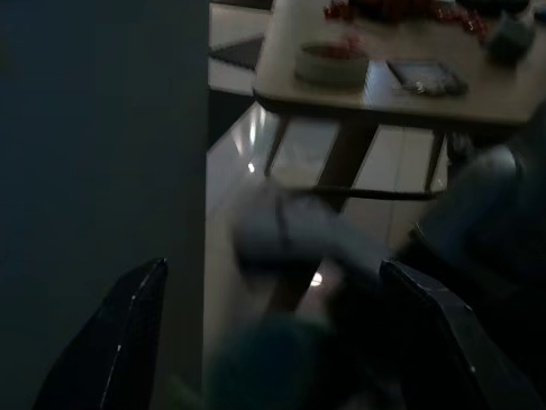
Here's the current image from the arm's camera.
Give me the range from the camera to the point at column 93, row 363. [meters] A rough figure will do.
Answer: Somewhere near 0.07 meters.
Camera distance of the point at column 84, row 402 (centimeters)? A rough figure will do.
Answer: Somewhere near 6 centimeters.
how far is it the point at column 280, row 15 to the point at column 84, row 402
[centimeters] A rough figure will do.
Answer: 82 centimeters or so.
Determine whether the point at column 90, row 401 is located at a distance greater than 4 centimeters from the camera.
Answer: yep
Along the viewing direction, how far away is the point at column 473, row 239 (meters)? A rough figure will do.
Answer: 0.24 meters, roughly.
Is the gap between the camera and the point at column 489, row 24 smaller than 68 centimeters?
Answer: nope
